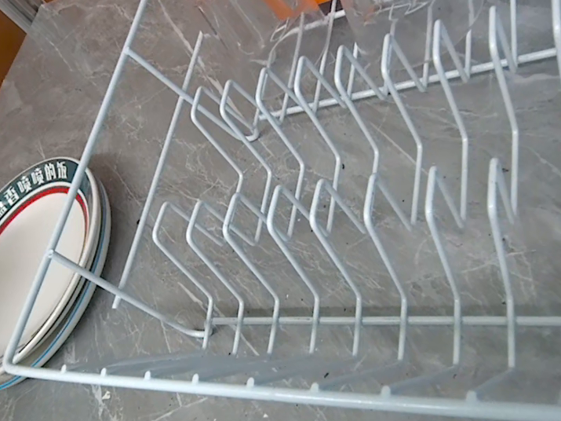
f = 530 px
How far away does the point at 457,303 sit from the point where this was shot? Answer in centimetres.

about 28.0 centimetres

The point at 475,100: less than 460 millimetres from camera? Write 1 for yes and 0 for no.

1

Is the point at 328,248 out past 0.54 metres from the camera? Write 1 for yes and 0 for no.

0

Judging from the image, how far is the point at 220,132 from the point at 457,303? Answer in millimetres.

about 249 millimetres

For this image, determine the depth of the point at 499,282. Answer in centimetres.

about 27.6 centimetres

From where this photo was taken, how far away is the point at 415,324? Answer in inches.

about 11.3 inches

